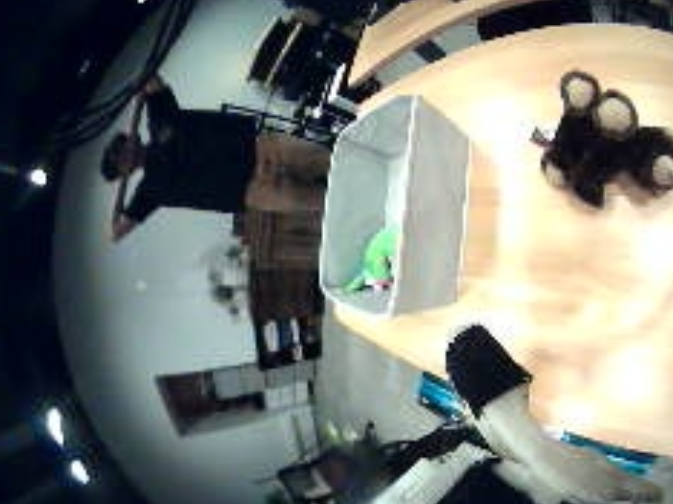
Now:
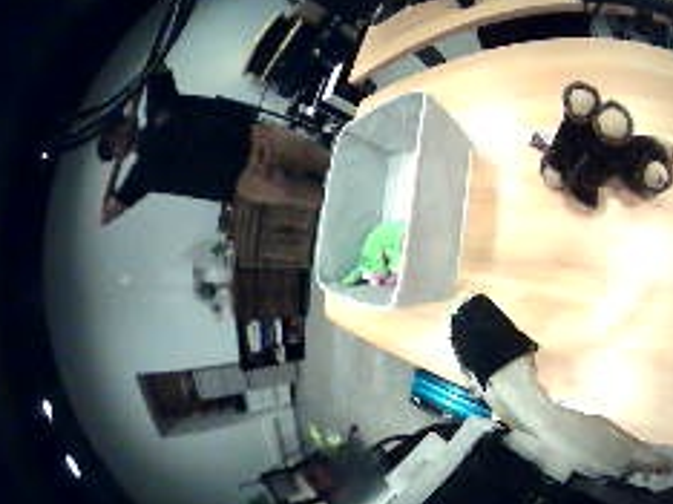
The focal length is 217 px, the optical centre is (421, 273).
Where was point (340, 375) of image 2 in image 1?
[356, 373]
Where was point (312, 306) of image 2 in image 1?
[326, 307]
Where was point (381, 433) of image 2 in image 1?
[395, 431]
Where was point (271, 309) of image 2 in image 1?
[288, 309]
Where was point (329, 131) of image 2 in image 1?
[336, 131]
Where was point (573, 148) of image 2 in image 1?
[575, 143]
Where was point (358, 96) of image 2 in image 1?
[360, 96]
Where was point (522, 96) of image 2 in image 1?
[521, 89]
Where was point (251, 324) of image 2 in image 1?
[268, 324]
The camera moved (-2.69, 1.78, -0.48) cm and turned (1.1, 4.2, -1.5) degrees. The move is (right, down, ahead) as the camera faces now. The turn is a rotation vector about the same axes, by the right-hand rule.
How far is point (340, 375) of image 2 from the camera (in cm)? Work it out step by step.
Same point in image 1: (356, 373)
Lens distortion: too large to triangulate
Depth by eye ≈ 200.1 cm
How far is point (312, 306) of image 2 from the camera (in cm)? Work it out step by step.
Same point in image 1: (326, 307)
Lens distortion: too large to triangulate
Depth by eye ≈ 236.9 cm
